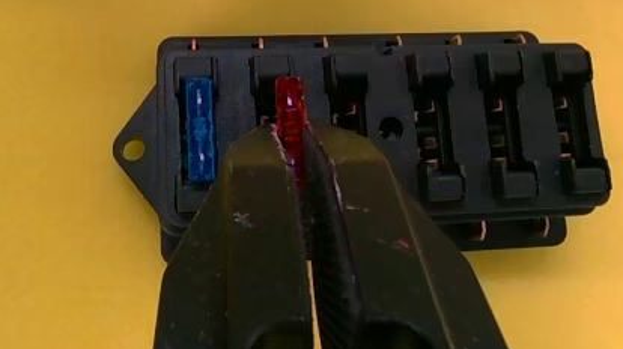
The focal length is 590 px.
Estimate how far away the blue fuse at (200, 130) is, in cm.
11.6
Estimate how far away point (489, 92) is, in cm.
12.3
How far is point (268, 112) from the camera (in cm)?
12.3
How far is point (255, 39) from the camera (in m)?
0.13
